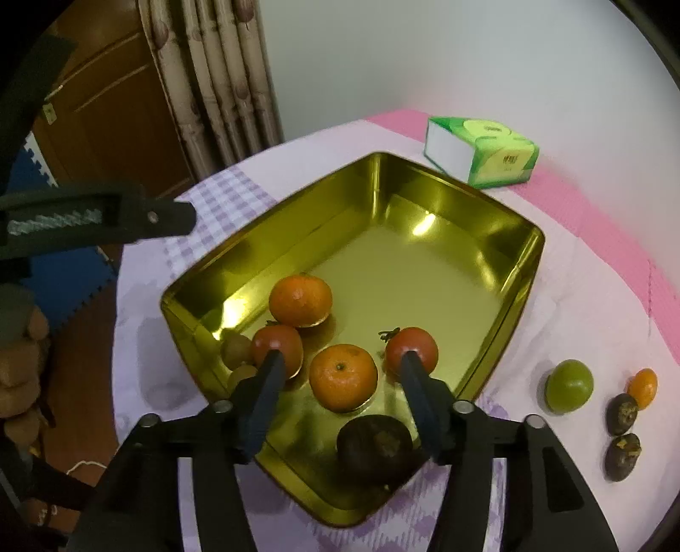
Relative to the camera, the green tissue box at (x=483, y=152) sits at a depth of 22.6 cm.
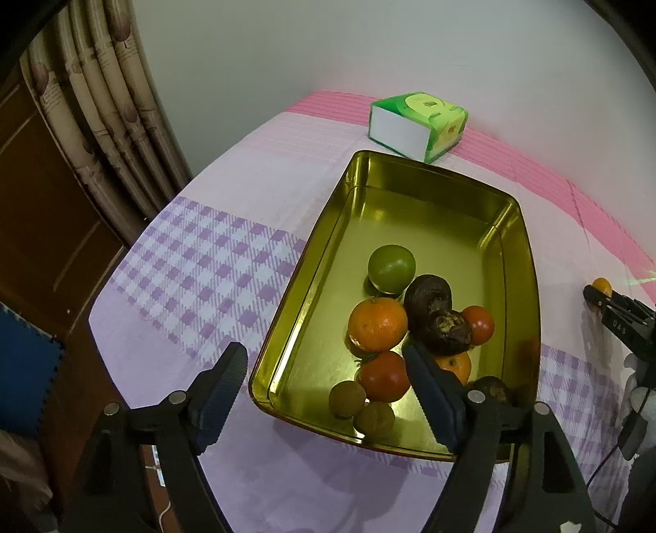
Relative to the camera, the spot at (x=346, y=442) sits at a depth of 10.7 cm.
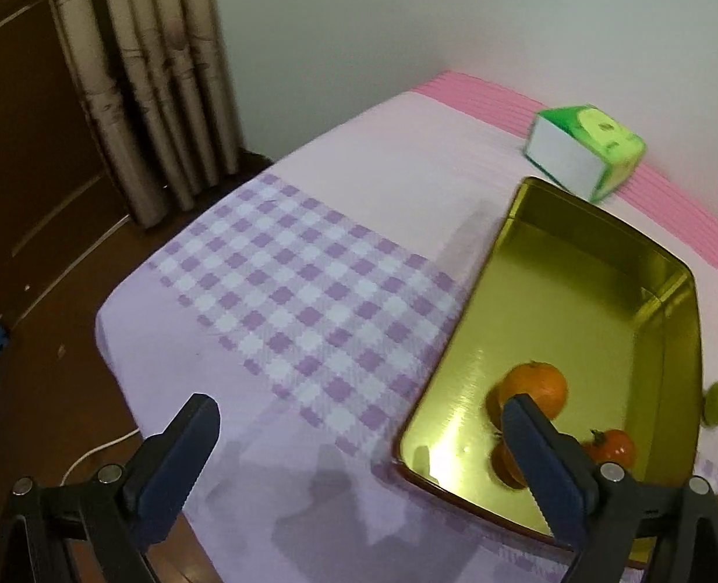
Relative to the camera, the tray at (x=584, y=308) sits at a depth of 23.7 cm.
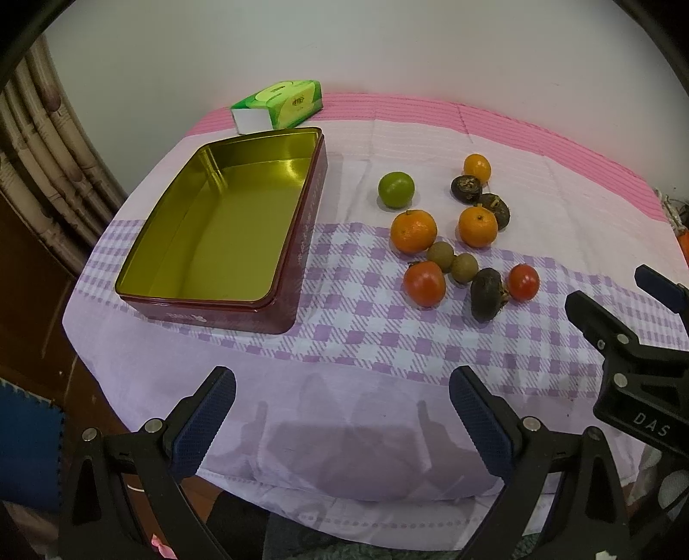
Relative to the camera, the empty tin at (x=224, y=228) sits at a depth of 26.6 cm.
